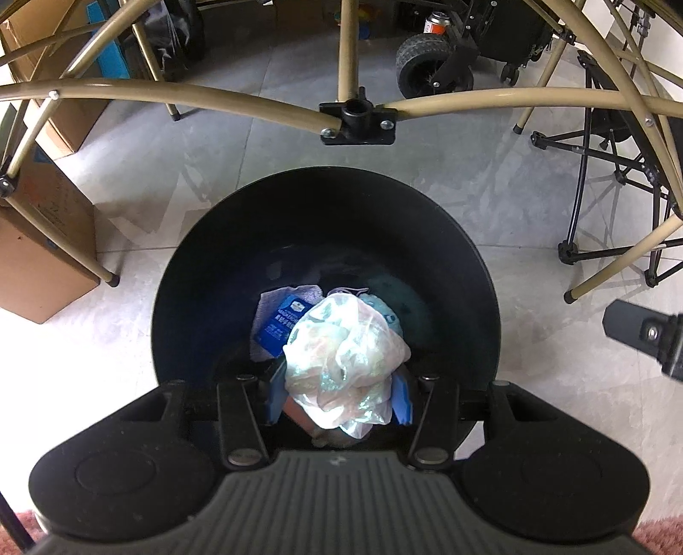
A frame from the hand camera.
Can you tell how far pixel (93, 439) is from the camera, in mm? Just the number. 52
What's the depth of pixel (159, 341) in this frame, in mm? Just the number. 175
Is the separation between pixel (294, 371) and the camera under 60 millimetres? Write 1 for yes and 0 for no. 0
how far apart pixel (93, 439) and pixel (123, 213)
Answer in mm. Just the number. 635
Estimate depth: pixel (68, 290). Answer in mm. Just the number. 426
Say the depth of pixel (302, 48). Answer in mm. Just the number. 730
Tell me how far it is between pixel (68, 290) and pixel (544, 163). Answer in mm. Just the number. 1028
I'd like the distance from the camera to pixel (123, 213). Answer in mm. Just the number. 528
